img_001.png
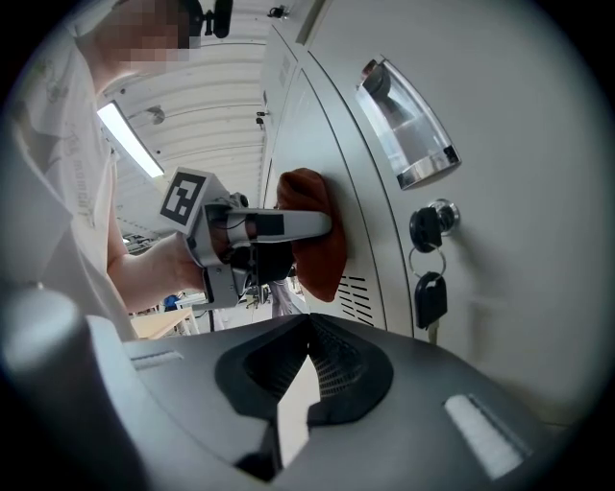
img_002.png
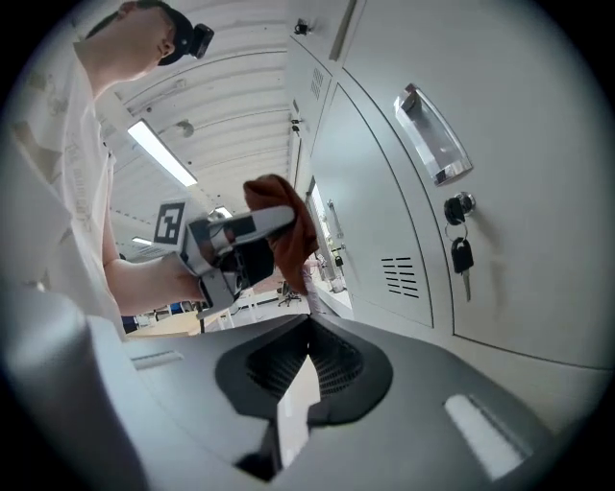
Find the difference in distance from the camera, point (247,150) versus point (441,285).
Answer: 176.0 centimeters
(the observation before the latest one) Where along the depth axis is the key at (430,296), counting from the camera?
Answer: 5.4 centimeters
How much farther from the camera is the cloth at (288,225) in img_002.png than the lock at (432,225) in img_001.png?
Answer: 11.7 centimeters
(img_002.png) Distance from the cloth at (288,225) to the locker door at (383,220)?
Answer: 14.0 centimeters
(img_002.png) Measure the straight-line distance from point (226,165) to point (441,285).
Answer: 277.4 centimeters
